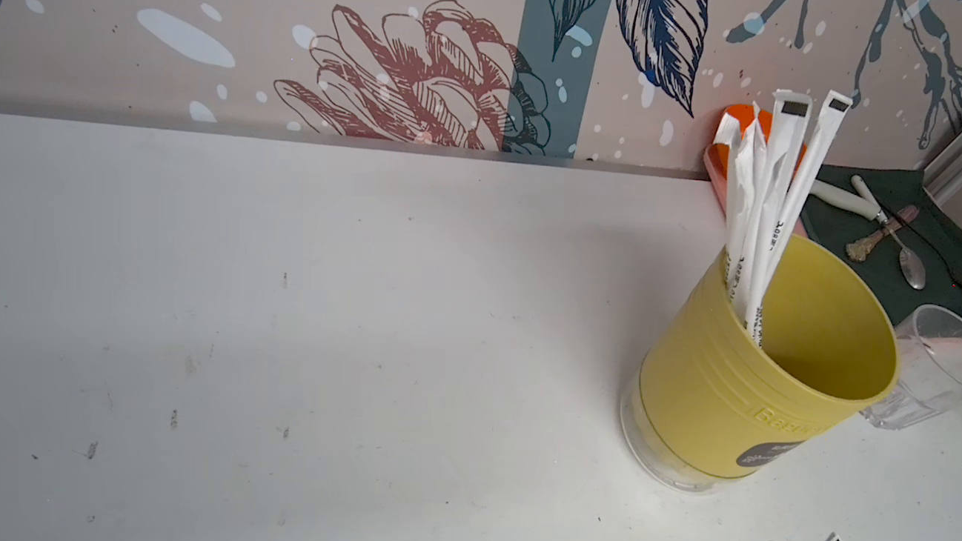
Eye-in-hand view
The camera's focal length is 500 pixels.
Operator: What size is the yellow cup along its longest edge in cm? Number only.
Robot: 18
Operator: Tell me the distance from the camera to the yellow cup. I need it in cm. Number only.
Robot: 29
